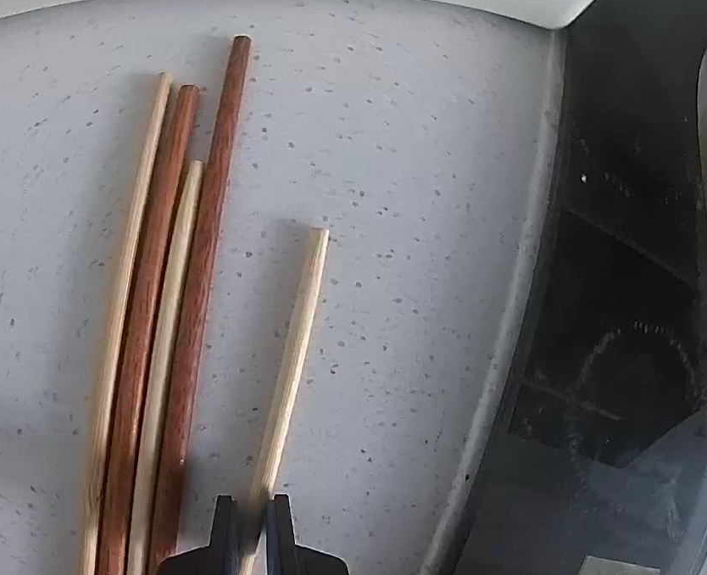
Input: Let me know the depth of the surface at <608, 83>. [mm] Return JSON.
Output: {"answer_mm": 157}
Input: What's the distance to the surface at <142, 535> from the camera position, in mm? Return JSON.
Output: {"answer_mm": 116}
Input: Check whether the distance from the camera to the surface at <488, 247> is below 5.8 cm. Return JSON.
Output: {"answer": false}
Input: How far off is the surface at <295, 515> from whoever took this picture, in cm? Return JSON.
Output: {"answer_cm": 12.6}
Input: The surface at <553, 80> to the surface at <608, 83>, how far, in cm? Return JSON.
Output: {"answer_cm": 2.3}
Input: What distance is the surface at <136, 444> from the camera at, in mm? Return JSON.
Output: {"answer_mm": 120}
